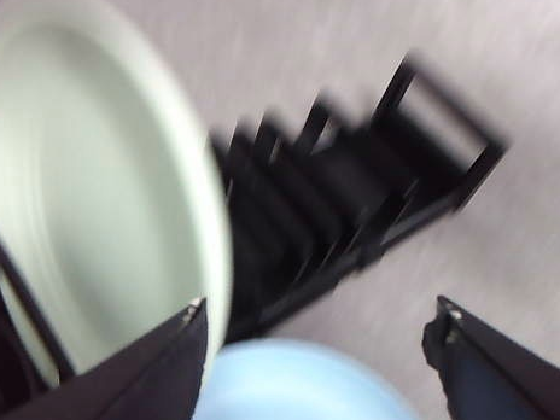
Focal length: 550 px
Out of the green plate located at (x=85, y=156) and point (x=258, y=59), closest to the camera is the green plate located at (x=85, y=156).
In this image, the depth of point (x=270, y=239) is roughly 347 mm.
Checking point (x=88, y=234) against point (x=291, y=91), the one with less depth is point (x=88, y=234).
